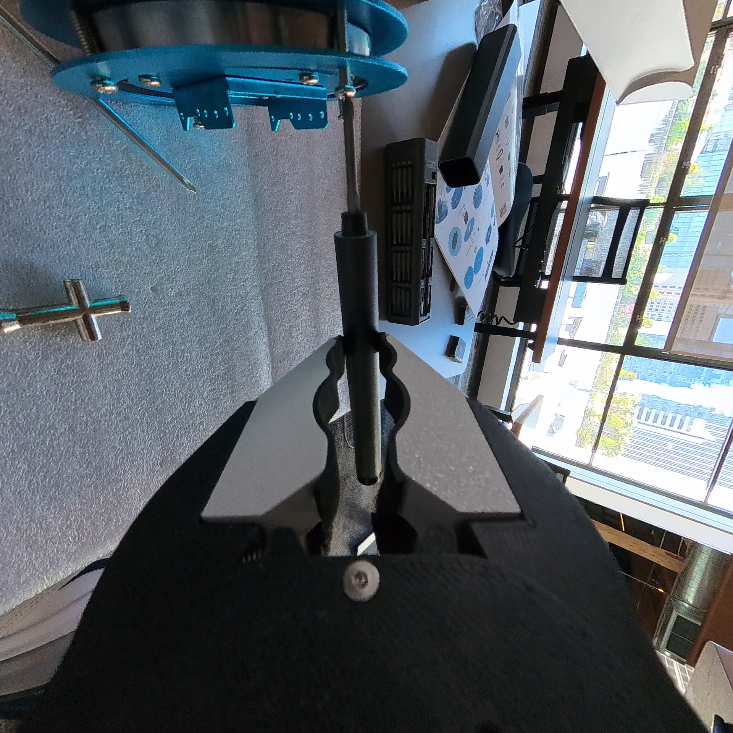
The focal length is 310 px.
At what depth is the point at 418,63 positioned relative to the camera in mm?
301

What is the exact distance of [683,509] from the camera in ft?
8.080

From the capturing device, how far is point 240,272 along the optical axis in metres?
0.194

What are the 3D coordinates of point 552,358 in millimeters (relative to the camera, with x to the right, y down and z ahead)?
(1891, -80, 3131)

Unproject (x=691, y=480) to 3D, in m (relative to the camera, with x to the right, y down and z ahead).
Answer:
(2.736, 0.964, 2.592)

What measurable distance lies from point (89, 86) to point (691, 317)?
11.797 feet

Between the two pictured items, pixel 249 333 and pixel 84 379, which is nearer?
pixel 84 379

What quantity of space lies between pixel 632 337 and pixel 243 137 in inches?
138.31

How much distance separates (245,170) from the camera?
183mm

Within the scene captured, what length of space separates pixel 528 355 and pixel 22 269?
3.601 m

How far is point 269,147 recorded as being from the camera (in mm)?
192

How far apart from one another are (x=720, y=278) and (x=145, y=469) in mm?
3630

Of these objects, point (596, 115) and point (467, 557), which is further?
point (596, 115)

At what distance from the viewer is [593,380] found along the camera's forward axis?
2.937 m

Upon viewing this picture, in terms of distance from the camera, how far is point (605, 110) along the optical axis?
113.3 centimetres

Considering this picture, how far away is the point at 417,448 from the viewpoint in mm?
79

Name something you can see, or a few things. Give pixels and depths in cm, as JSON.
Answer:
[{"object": "printed sheet", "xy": [472, 238], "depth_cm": 48.5}, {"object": "screw", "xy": [348, 92], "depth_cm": 9.7}, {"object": "dark rectangular tube", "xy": [480, 107], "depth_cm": 35.3}, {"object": "metal cross wrench", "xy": [81, 311], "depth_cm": 13.2}, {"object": "black screwdriver", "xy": [357, 297], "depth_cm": 12.6}]

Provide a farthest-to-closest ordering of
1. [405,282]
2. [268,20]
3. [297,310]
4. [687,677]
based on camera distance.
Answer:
[687,677] → [405,282] → [297,310] → [268,20]
